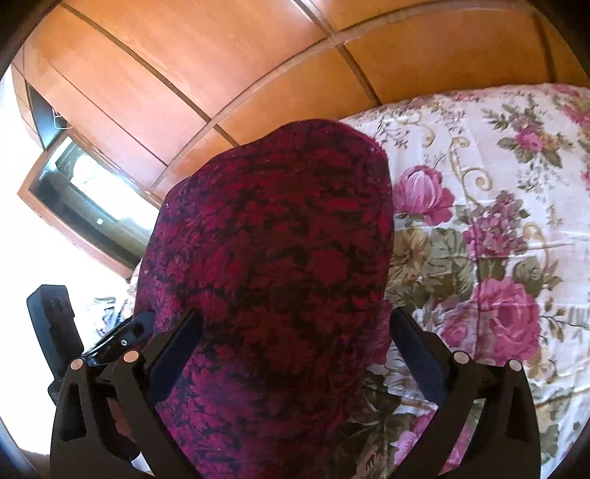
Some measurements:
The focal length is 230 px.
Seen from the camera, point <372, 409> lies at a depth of 111 mm.
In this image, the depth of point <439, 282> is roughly 132 mm.
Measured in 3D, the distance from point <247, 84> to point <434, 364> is 544 mm.
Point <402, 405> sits 101 mm from the camera.
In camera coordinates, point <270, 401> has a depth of 91 mm.
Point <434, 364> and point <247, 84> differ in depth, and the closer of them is point <434, 364>.
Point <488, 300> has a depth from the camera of 104 mm.
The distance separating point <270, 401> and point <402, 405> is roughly 79 mm.
